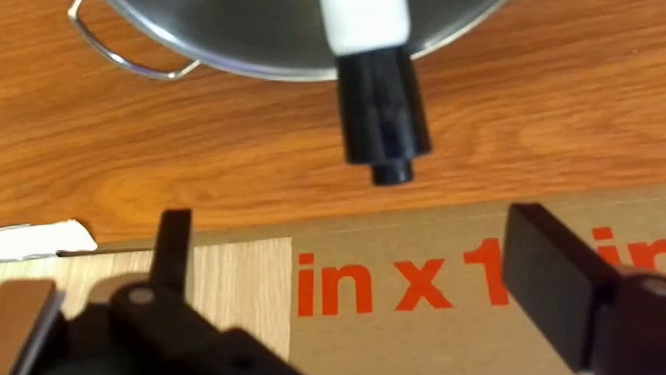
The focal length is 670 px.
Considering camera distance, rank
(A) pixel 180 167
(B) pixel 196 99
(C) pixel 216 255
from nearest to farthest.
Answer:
(B) pixel 196 99
(A) pixel 180 167
(C) pixel 216 255

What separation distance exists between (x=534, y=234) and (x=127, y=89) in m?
0.166

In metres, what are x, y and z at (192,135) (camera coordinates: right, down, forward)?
(-0.059, -0.022, 0.276)

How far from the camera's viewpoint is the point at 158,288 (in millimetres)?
119

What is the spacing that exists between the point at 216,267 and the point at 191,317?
0.222 metres

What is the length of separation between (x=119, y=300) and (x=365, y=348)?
0.188 meters

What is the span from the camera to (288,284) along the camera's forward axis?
313mm

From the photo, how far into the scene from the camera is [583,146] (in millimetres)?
280

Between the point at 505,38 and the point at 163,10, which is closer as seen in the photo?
the point at 163,10

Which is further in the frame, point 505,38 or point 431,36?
point 505,38

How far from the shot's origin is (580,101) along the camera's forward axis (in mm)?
261

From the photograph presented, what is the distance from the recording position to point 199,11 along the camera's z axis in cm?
15.9

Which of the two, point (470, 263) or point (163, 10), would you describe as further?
point (470, 263)

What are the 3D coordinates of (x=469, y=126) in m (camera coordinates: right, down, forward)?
(0.052, -0.024, 0.272)

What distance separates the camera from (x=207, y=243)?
33.3 cm

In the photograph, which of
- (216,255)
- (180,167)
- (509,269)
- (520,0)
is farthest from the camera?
(216,255)

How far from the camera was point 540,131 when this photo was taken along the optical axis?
0.273 metres

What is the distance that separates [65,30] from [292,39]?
0.113 meters

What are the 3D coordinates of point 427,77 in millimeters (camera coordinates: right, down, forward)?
(34, -40, 251)

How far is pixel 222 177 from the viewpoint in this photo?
298 mm

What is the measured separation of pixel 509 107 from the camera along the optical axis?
0.864ft

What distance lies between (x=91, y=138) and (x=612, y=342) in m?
0.229

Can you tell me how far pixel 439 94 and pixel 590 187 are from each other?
8.7cm
